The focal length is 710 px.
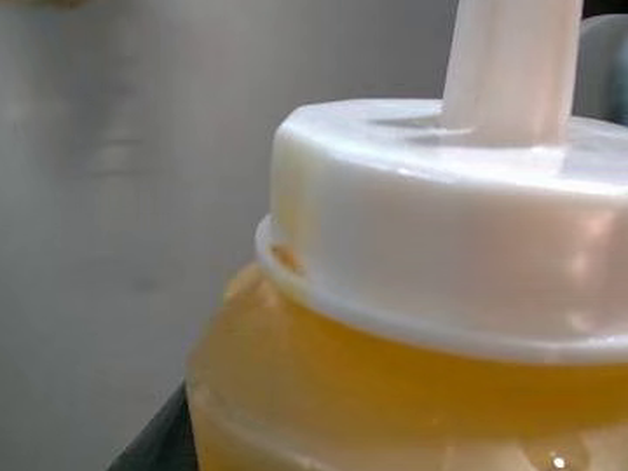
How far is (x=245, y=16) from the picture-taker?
0.340 metres

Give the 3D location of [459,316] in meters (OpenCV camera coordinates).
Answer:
(0.012, 0.007, 0.055)

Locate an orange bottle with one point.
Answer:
(485,454)

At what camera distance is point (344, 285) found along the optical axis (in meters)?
0.058

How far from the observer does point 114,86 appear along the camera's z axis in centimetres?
33.4

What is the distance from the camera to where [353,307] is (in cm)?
5.7

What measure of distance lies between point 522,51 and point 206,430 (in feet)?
0.137

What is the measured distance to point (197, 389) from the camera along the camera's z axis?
2.44 inches

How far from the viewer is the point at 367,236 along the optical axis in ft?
0.183

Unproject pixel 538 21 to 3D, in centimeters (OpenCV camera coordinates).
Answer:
(1.9, -1.8, 5.7)

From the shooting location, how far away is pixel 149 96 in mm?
342

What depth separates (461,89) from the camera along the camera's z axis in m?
0.061
